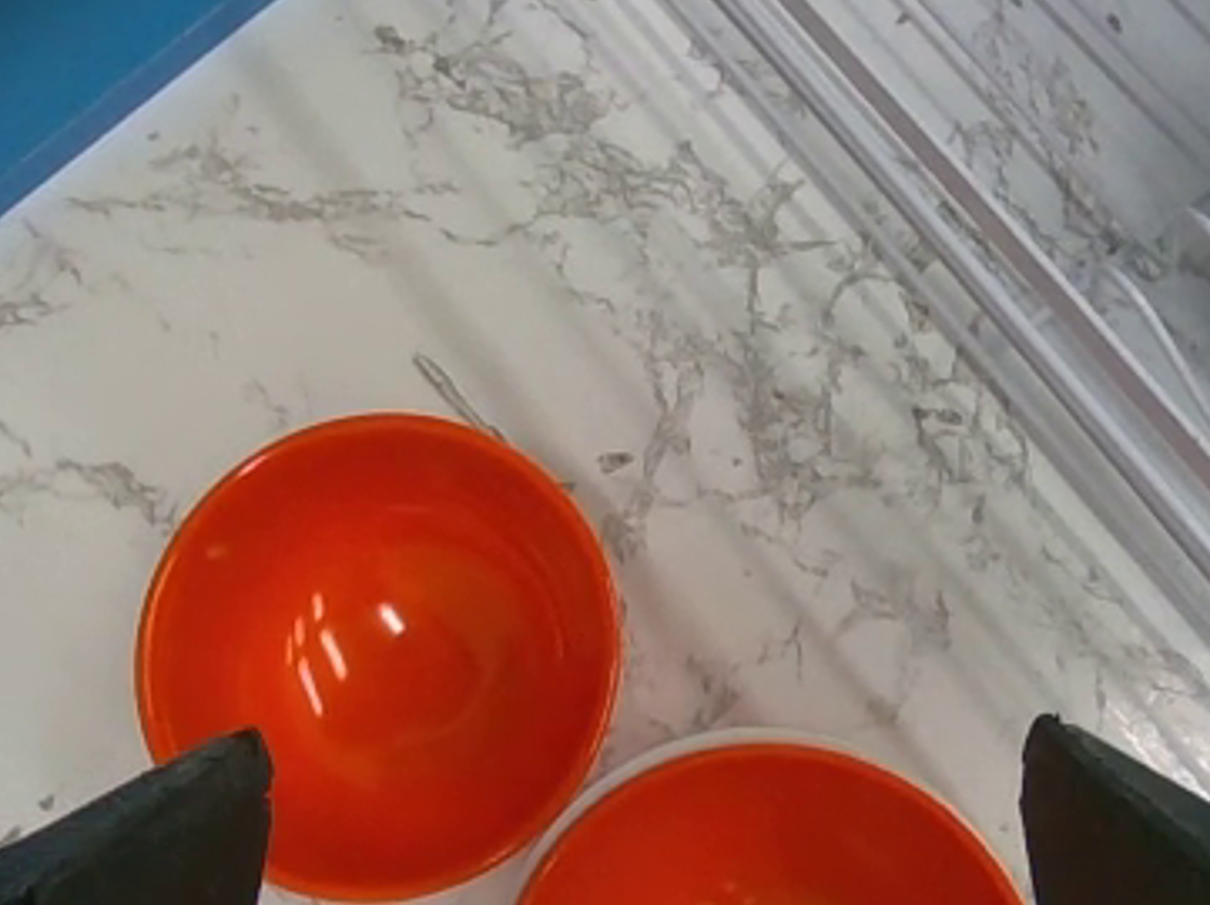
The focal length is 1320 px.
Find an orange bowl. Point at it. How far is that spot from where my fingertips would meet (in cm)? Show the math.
Where the fingertips would meet: at (641, 759), depth ≈ 14.9 cm
Orange bowl: at (387, 591), depth ≈ 33.2 cm
Forward = object depth - fingertip depth = 33.2 - 14.9 = 18.3 cm
Right of the fingertips ≈ -6.6 cm
Down from the fingertips ≈ -2.0 cm
Straight-line distance = sqrt(forward^2 + right^2 + down^2) = sqrt(18.3^2 + (-6.6)^2 + (-2.0)^2) = 19.6 cm
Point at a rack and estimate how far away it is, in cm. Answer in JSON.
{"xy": [1013, 11], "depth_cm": 37.6}
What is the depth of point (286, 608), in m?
0.325
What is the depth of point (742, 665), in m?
0.345
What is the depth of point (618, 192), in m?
0.376
